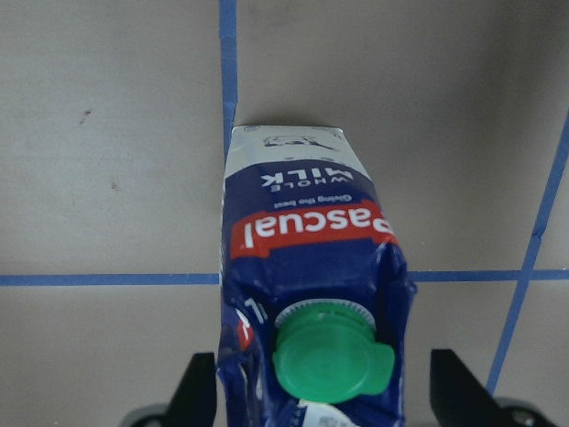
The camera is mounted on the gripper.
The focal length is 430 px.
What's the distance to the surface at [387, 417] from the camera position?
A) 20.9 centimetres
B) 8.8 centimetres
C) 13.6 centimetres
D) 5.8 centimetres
C
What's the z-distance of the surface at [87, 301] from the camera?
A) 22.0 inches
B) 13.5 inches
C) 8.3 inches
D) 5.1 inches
B
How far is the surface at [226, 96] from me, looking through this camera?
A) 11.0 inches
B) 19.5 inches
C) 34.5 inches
A
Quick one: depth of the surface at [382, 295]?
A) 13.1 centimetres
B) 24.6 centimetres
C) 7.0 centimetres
A
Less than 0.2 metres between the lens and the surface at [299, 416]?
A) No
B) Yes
B
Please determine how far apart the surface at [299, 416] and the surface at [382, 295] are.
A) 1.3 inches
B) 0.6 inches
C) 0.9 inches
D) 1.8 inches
D
